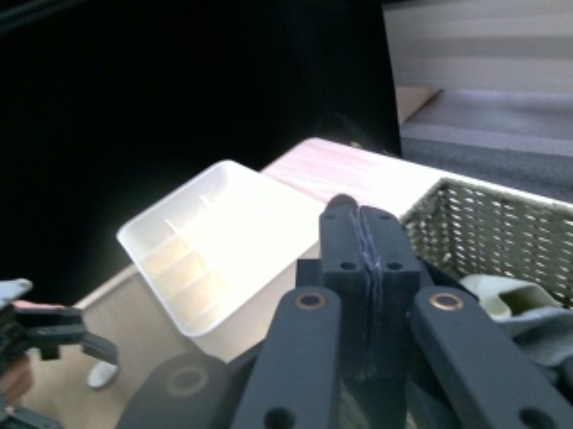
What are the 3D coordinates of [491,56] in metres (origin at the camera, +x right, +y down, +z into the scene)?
(0.771, -0.596, 1.390)

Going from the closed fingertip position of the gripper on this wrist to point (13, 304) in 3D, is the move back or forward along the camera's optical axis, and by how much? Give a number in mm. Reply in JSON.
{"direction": "forward", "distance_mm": 251}

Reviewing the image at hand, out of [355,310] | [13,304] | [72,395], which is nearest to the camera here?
[355,310]

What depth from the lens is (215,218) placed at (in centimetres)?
59.1

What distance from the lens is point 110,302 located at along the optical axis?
578 millimetres

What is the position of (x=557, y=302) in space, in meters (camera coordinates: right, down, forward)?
(0.227, 0.074, 0.304)

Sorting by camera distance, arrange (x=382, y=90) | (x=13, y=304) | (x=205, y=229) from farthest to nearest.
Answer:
(x=382, y=90), (x=205, y=229), (x=13, y=304)

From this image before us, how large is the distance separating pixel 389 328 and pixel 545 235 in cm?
26.3

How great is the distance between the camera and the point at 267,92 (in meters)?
1.568

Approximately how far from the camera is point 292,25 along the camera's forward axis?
146.3cm

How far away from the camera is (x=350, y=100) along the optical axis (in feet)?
5.134

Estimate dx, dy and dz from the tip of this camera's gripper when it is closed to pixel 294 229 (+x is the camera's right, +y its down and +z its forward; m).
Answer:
(-0.006, 0.012, 0.407)

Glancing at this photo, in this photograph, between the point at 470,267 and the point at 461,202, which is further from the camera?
the point at 470,267

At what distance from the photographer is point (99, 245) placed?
4.459ft

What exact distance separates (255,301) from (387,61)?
1.184 metres

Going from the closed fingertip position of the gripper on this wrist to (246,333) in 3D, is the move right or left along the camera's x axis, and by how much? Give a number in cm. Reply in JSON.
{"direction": "left", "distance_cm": 5.7}

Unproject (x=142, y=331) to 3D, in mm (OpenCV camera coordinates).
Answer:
(-180, 147, 504)

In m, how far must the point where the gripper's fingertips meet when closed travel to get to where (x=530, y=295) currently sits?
0.255

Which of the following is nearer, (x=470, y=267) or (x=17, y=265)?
(x=470, y=267)

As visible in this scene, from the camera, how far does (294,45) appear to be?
4.988 ft

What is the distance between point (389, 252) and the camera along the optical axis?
8.5 cm

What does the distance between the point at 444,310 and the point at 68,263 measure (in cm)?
145.5

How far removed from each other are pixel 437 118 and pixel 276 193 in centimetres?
168.3

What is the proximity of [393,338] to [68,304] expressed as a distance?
1.495 meters

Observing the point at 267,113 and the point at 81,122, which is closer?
the point at 81,122

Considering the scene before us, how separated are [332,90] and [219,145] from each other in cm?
51.8

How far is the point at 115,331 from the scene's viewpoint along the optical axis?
0.524 meters
